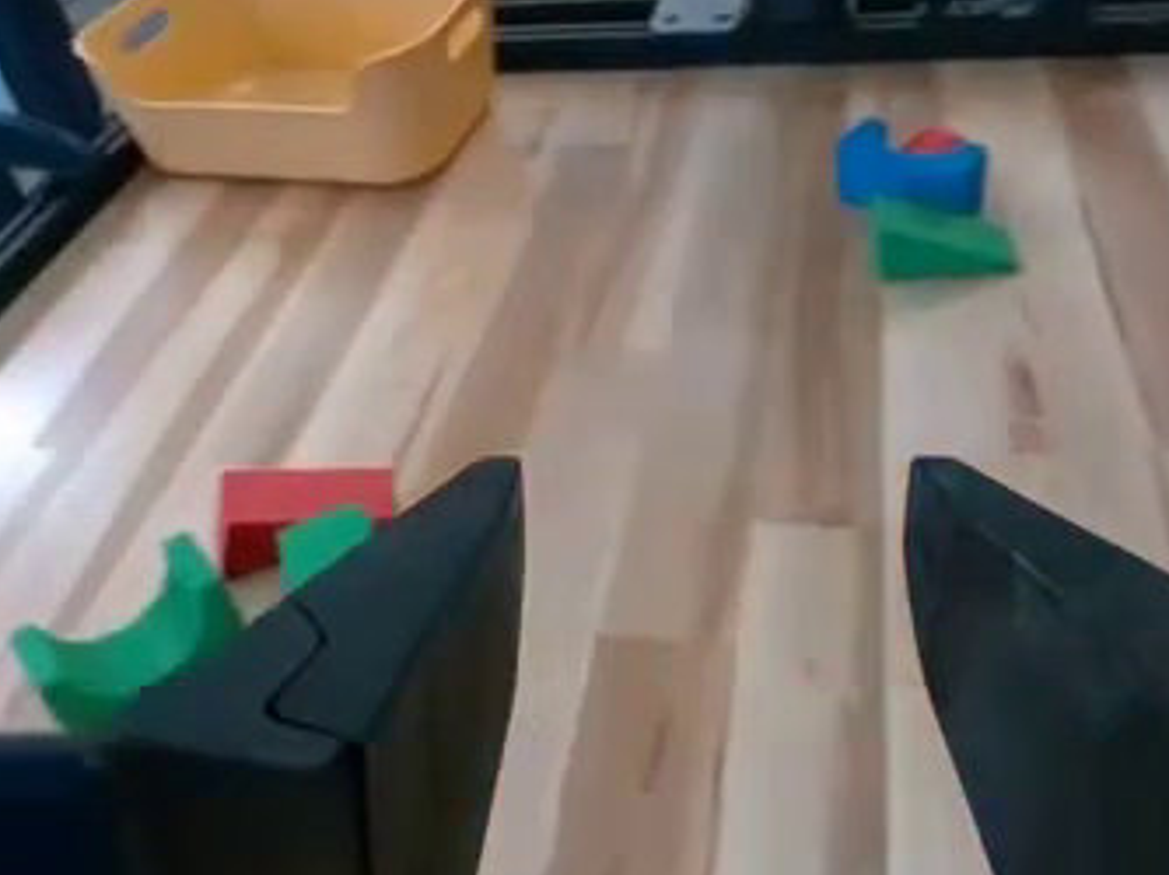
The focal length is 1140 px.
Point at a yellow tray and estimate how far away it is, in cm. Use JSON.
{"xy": [299, 57], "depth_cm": 69.4}
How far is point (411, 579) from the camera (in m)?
0.08
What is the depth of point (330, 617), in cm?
7.2
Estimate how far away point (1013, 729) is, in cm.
8.4
